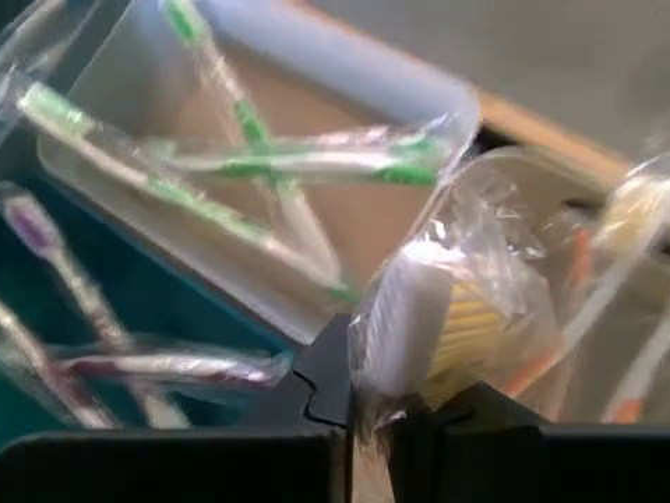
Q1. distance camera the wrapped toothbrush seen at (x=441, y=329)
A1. 71 millimetres

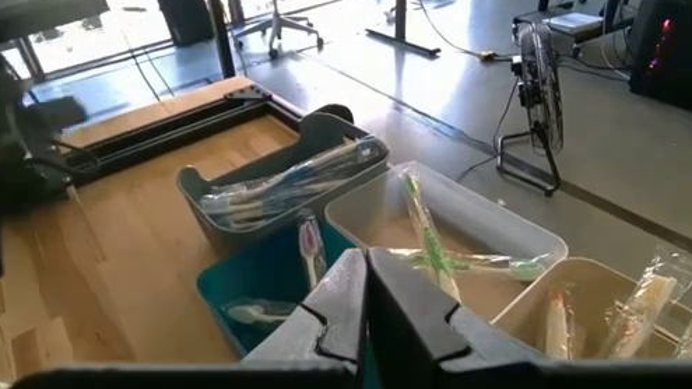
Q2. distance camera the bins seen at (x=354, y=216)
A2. 457 millimetres

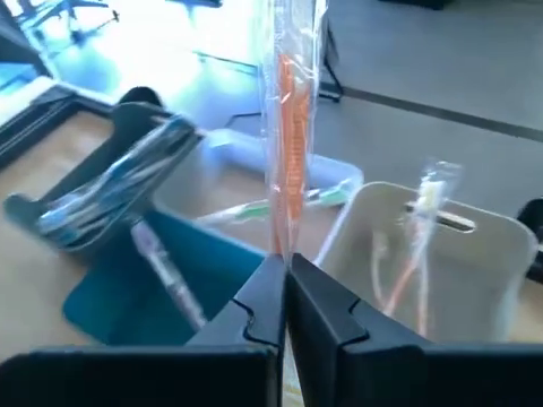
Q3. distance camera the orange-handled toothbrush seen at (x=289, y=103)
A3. 117 millimetres

